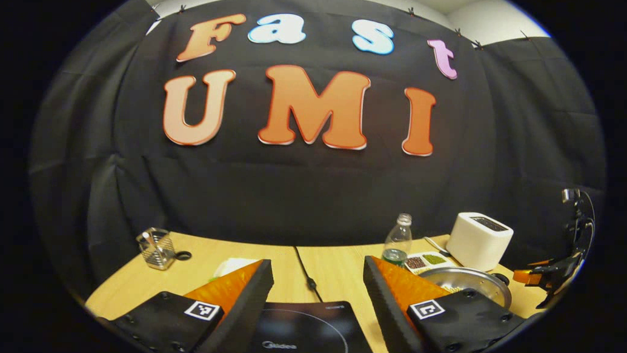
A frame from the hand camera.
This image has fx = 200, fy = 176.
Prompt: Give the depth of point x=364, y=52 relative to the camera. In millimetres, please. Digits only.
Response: 547

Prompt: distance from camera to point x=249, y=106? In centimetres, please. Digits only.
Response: 56.3

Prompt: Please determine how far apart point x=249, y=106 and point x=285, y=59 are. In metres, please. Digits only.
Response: 0.221

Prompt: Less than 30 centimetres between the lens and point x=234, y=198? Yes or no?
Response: no

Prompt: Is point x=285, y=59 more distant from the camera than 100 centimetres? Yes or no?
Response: no

